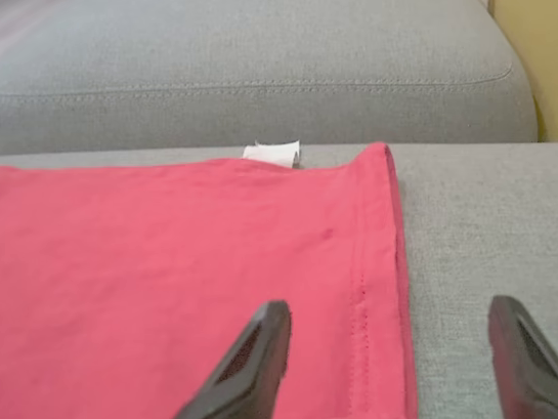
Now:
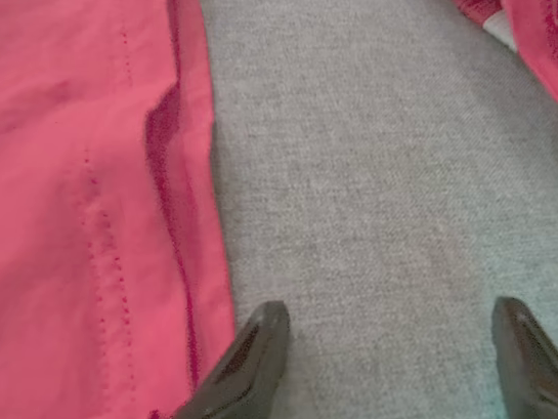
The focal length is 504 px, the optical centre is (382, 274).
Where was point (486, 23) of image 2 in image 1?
out of view
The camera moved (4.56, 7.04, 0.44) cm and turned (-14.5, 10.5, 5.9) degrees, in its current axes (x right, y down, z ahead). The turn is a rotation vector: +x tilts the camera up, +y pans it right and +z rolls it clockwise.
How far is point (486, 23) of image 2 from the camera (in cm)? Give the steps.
Same point in image 1: out of view, so can't triangulate
Estimated depth ≈ 16.8 cm
